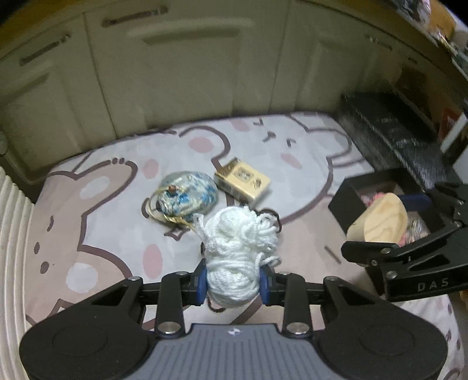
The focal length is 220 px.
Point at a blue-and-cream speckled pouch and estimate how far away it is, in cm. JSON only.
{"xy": [187, 194], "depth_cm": 29.9}
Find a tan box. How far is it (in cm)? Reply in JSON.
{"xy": [242, 179], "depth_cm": 32.8}
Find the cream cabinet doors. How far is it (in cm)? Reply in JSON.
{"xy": [181, 73], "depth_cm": 35.8}
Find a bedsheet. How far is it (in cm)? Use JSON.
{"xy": [96, 222], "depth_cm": 30.2}
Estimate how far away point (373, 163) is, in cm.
42.2
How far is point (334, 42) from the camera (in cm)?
33.9
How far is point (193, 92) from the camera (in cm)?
40.3
